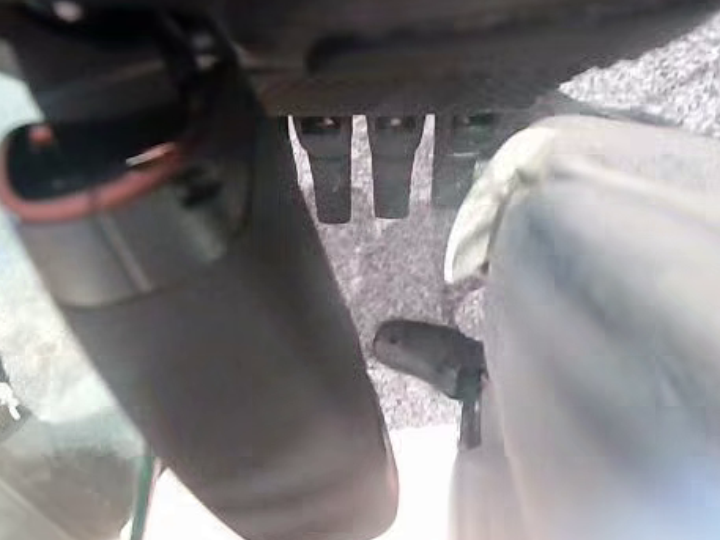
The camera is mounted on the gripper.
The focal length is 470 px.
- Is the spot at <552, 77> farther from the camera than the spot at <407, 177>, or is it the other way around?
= spot at <407, 177>
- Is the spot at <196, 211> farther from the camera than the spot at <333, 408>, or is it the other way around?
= spot at <333, 408>
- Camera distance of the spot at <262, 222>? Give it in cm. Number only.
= 5.9
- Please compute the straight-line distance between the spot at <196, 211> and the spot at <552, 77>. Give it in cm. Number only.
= 4.9
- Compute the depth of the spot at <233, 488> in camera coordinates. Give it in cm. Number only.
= 7.8
